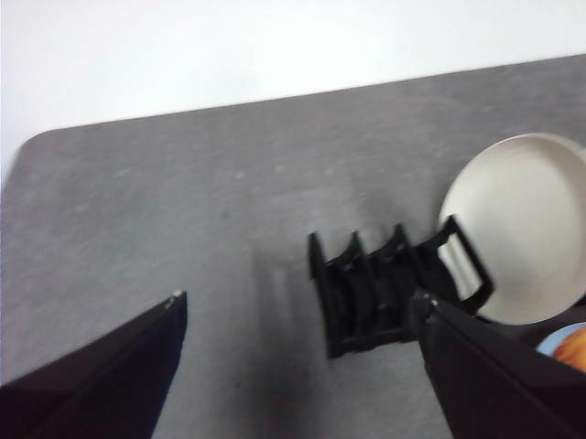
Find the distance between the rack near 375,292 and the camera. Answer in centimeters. about 48.8 cm
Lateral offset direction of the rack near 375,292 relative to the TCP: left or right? right
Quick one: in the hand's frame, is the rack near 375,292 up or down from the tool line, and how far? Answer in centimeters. down 17.8 cm
